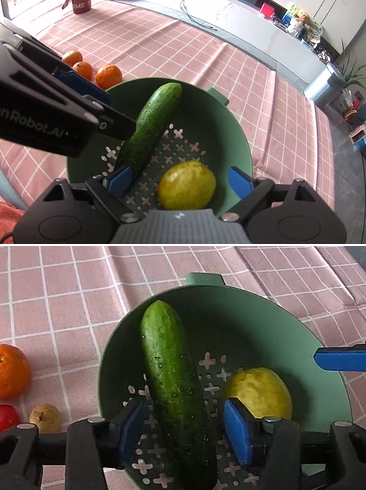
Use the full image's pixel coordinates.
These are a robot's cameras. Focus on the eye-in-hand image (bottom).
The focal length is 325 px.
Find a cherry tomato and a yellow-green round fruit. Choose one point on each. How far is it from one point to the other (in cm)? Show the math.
Cherry tomato: pixel (2, 419), depth ≈ 21.1 cm
Yellow-green round fruit: pixel (260, 393), depth ≈ 24.2 cm
Gap across the image ≈ 19.8 cm
Depth gap = 24.2 − 21.1 = 3.1 cm
Total distance = √(gap across the image² + depth gap²) = √(19.8² + 3.1²) = 20.0 cm
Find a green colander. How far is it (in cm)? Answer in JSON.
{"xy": [273, 321], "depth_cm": 27.7}
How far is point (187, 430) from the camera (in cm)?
21.6
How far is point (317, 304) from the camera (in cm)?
41.5
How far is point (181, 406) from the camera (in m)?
0.217
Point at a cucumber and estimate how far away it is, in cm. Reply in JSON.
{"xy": [176, 399], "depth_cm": 21.8}
